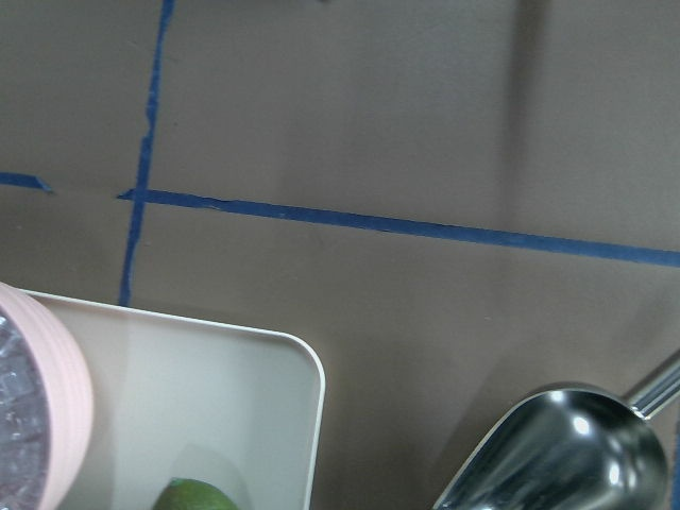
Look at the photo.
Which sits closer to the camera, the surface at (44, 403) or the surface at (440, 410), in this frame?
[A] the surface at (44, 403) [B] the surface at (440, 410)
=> [A]
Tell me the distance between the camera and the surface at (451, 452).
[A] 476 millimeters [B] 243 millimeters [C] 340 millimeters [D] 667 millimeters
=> [C]
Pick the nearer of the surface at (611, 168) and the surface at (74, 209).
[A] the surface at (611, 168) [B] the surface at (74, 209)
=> [A]
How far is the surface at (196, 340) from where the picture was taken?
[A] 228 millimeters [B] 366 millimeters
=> [B]
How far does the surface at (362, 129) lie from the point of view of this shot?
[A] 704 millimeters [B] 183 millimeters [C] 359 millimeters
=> [C]
